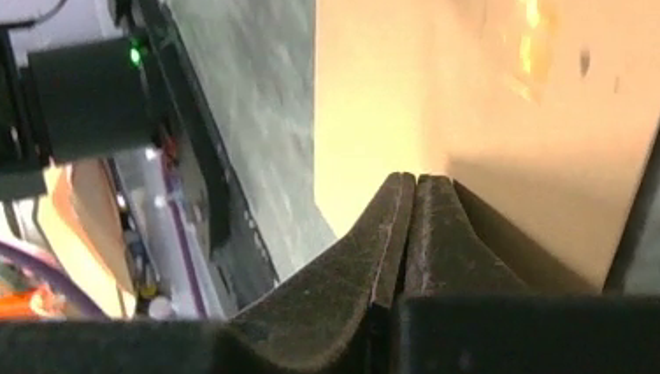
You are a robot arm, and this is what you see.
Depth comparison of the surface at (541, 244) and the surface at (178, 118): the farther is the surface at (178, 118).
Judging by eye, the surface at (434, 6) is five inches from the camera.
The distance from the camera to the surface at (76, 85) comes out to sixteen inches.
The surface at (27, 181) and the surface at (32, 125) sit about one inch from each other.
